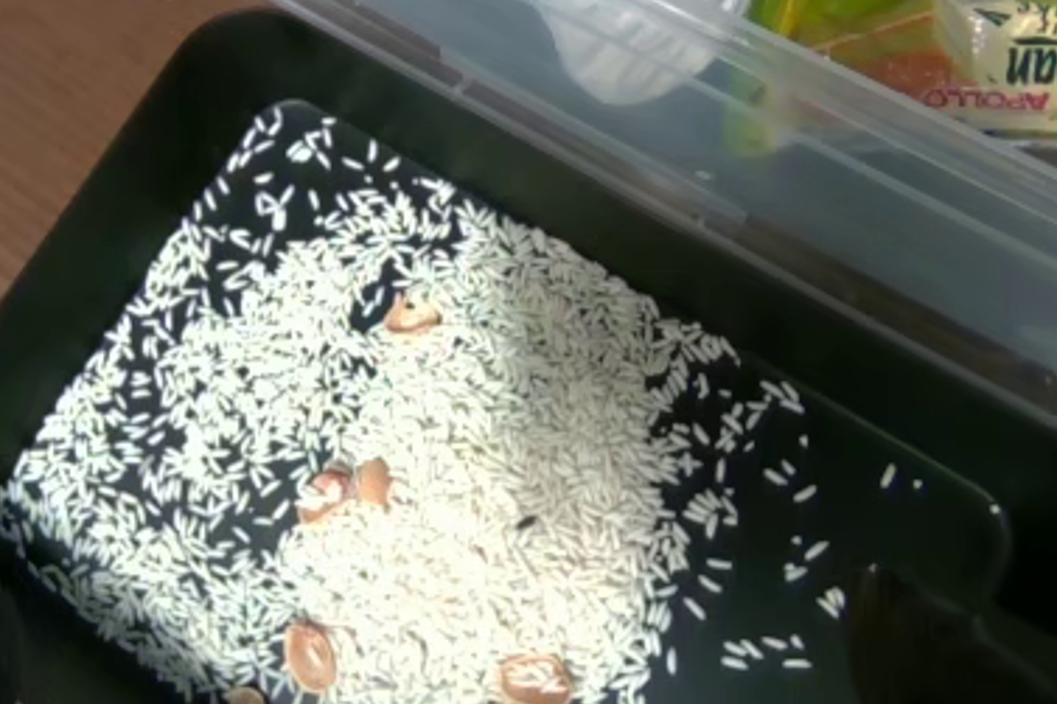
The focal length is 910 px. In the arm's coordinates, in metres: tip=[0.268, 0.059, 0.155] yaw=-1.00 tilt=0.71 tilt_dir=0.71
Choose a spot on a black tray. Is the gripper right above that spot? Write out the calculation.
Black tray: pixel (887, 405)
Where the gripper would land: (485, 560)
Error right in the picture: about 0.106 m
Error up in the picture: about 0.041 m
Picture right, in the arm's axes = (cos(yaw), sin(yaw)) = (cos(-1.00), sin(-1.00)) = (0.540, -0.841)
Picture up, in the arm's axes = (-sin(yaw), cos(yaw)) = (0.841, 0.540)
Move = error right * picture right + error up * picture up = 0.106 * (0.540, -0.841) + 0.041 * (0.841, 0.540) = (0.092, -0.067) m
New position = tip + move = (0.268, 0.059) + (0.092, -0.067) = (0.360, -0.008) m
Length of the move = sqrt(0.092^2 + (-0.067)^2) = 0.114 m
Lined up (within 0.02 m)? 0.114 >= 0.02, so no
